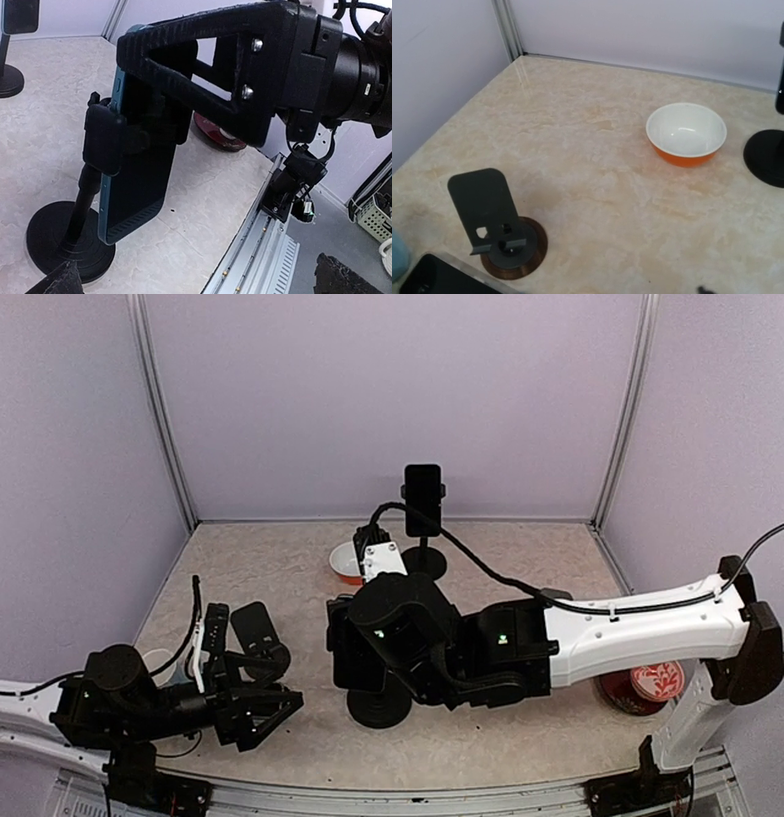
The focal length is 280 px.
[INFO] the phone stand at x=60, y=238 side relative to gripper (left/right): Left
